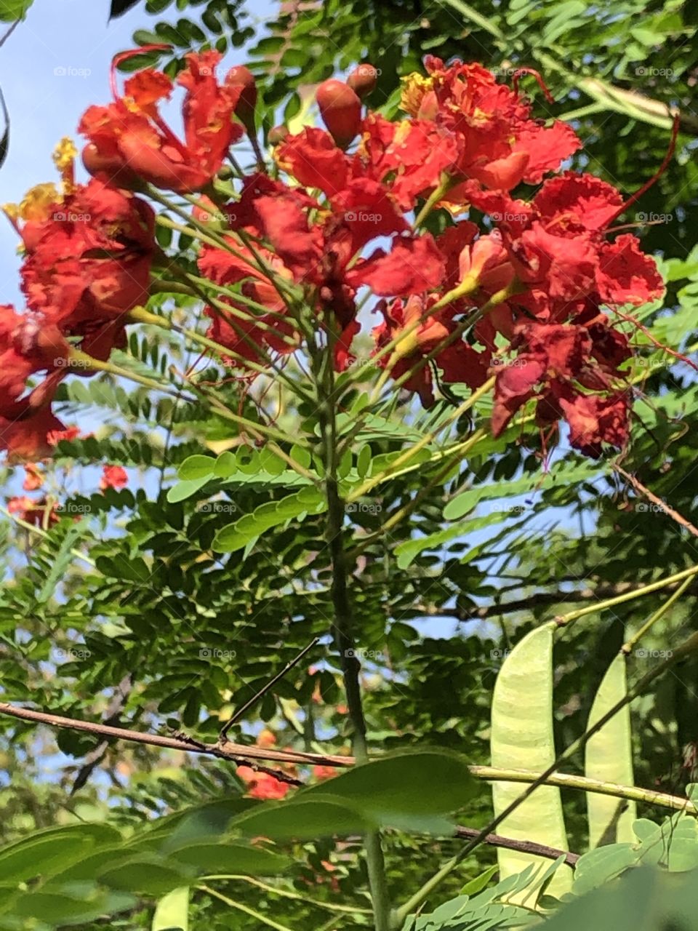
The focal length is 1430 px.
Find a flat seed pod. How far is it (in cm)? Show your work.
Position in the image: (528, 752)
Opposite edges: (524, 637), (524, 896)
Span in pixels = 896 - 637 = 259 px
Actual span ≈ 8.2 cm
Depth = focal length · actual span / span in pixels = 1430 · 8.2 / 259 = 45.3 cm
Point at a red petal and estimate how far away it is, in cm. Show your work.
Position in the image: (402, 268)
Opposite edges: (347, 280), (443, 258)
Span in pixels = √((443 - 347)² + (280 - 258)²) = 98 px
Actual span ≈ 2.7 cm
Depth = focal length · actual span / span in pixels = 1430 · 2.7 / 98 = 39.4 cm
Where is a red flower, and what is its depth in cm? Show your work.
Position in the image: (487, 126)
Opposite edges: (411, 76), (555, 169)
Span in pixels = √((555 - 411)² + (169 - 76)²) = 171 px
Actual span ≈ 5.0 cm
Depth = focal length · actual span / span in pixels = 1430 · 5.0 / 171 = 41.8 cm
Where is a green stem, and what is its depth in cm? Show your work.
Position in the image: (291, 894)
Opposite edges: (201, 877), (368, 914)
Span in pixels = √((368 - 201)² + (914 - 877)²) = 171 px
Actual span ≈ 5.2 cm
Depth = focal length · actual span / span in pixels = 1430 · 5.2 / 171 = 43.5 cm
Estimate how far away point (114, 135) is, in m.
0.392
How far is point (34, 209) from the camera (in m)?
0.423
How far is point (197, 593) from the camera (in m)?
0.603
